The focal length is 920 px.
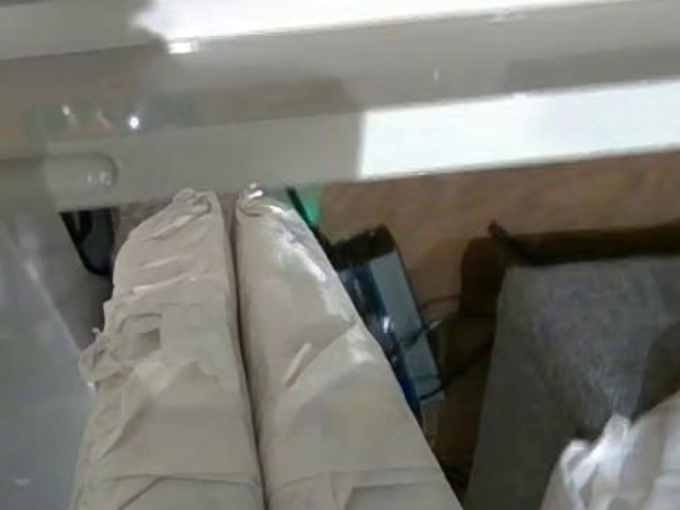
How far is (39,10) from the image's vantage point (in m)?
0.24

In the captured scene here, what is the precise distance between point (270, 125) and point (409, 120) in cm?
3.2

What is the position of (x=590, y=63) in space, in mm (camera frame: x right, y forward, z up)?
(58, 238, 46)

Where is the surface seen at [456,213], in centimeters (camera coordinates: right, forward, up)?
(11.1, 97.3, 4.1)

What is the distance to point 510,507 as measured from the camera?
888 mm

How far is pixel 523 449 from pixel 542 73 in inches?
26.06

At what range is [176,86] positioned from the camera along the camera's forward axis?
22.7 centimetres

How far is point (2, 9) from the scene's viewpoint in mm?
237

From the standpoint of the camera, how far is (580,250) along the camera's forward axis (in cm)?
103.4

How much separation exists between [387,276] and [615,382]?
260 mm

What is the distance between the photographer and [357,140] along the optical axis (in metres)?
0.22

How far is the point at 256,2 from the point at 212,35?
0.01 m

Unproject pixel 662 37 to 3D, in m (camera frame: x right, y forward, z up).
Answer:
(0.078, 0.252, 0.054)

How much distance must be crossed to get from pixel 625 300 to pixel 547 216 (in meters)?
0.17

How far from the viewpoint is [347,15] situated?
0.26 m

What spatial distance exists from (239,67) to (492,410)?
2.472 ft

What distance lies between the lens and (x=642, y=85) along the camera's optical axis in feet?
0.75

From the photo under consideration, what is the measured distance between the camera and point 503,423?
903mm
